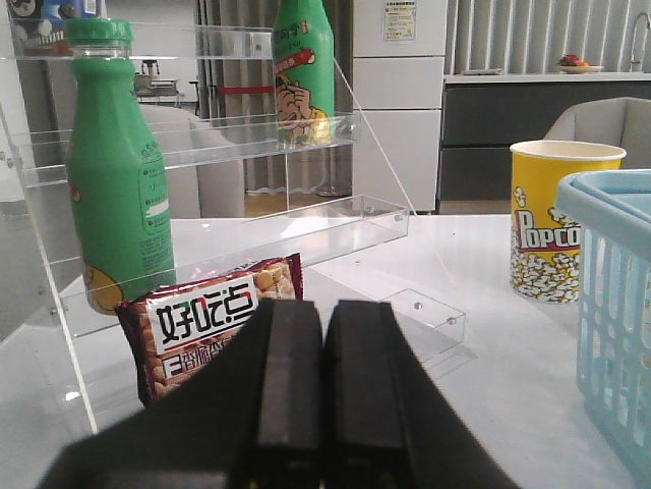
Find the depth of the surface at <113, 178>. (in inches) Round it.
roughly 14 in
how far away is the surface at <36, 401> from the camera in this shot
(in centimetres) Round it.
roughly 43 cm
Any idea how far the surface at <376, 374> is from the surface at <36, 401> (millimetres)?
roughly 449 mm
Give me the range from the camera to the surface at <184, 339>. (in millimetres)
roughly 357 mm
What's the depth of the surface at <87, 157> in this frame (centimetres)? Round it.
roughly 34 cm
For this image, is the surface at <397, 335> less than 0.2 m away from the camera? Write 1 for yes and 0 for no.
1
